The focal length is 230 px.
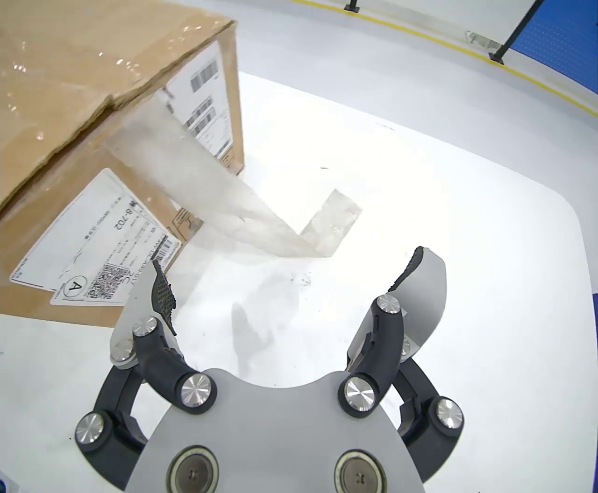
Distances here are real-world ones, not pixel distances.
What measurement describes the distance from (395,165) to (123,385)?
381 millimetres

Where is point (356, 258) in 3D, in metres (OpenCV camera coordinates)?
(0.084, 0.021, 0.270)

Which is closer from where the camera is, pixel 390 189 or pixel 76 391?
pixel 76 391

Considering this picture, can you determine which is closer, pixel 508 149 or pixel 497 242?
pixel 497 242

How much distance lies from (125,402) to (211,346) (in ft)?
0.504

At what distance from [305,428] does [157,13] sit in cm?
26.7

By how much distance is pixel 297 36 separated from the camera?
1710 mm

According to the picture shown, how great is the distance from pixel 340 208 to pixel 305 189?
0.054m

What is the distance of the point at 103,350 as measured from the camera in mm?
208

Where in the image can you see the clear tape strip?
(196, 191)

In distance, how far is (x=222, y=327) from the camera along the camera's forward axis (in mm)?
228

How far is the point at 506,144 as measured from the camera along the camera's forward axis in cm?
138.3

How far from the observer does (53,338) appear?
20.7 centimetres

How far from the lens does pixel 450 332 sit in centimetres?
24.4

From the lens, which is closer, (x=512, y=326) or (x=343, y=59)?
(x=512, y=326)

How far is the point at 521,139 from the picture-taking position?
142.8 centimetres

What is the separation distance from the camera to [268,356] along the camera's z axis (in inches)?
8.70

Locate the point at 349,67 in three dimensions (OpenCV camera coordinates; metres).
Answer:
(0.470, -1.267, 1.574)
